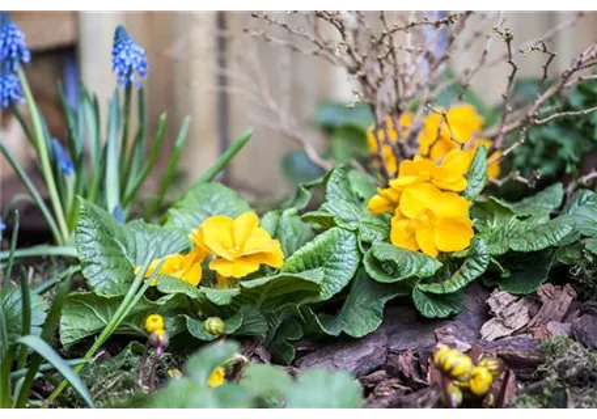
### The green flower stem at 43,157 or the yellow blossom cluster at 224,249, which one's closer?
yellow blossom cluster

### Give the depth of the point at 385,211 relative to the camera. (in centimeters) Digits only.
75.3

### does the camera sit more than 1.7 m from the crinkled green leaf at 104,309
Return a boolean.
False

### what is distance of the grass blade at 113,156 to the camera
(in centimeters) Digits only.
85.6

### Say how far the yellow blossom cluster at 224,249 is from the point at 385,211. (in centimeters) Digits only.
9.8

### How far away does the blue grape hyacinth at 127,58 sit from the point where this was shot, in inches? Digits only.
31.1

